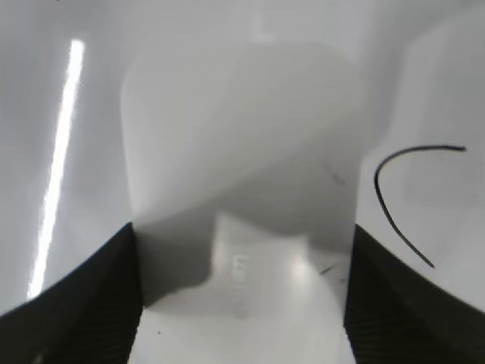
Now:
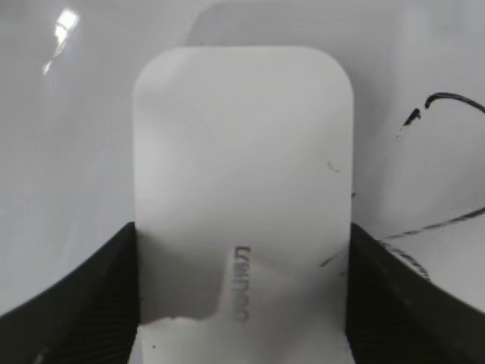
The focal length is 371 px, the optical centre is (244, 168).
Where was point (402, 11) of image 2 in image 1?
out of view
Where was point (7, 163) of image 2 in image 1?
out of view
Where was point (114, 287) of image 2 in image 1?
on the gripper
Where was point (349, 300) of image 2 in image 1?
on the gripper
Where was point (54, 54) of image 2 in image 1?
out of view
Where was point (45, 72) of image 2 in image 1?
out of view
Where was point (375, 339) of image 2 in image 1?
on the gripper
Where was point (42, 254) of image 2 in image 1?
out of view
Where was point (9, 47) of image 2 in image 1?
out of view
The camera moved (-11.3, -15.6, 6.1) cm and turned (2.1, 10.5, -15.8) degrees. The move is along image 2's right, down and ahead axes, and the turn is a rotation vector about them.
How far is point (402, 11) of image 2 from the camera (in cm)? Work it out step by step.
Match in image 1: out of view, so can't triangulate
Depth by eye ≈ 12.2 cm
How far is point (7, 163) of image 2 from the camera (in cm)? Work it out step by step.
Match in image 1: out of view, so can't triangulate
Depth by eye ≈ 13.8 cm
